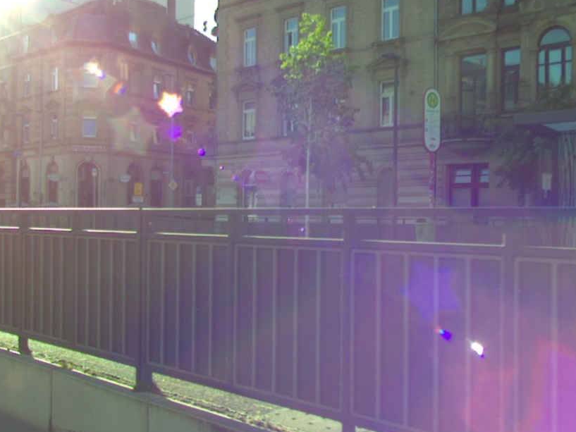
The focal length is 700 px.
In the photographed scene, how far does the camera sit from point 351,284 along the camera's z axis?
45.5 ft

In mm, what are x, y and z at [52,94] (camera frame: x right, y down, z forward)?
(-17401, -8700, 51059)

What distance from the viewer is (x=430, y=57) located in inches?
1191

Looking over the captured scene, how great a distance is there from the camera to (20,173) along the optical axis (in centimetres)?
5364

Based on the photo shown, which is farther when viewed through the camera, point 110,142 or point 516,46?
point 110,142

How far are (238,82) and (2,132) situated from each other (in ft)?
91.1

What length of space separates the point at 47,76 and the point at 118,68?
5564 mm

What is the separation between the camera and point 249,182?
43.8 m

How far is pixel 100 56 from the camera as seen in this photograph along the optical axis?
161 feet

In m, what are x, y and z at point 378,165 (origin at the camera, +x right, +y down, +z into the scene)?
(4.09, -2.25, 31.90)

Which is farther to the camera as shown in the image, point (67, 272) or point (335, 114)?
point (335, 114)

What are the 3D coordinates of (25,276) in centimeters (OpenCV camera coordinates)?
(-174, 39, 460)

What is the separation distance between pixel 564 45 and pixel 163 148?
34879 mm

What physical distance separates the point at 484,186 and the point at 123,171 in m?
29.7

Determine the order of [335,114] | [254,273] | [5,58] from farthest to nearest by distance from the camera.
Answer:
[5,58] > [335,114] > [254,273]

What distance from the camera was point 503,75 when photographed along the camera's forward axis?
28269 millimetres

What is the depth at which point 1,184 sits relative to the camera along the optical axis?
55955 mm

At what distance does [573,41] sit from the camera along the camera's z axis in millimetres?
25245

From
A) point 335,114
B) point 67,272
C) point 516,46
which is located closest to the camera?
point 67,272

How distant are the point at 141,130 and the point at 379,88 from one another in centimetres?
2523

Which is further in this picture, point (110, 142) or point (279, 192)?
point (110, 142)

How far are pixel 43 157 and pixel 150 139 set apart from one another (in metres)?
7.97

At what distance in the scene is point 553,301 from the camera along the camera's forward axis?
1109 centimetres
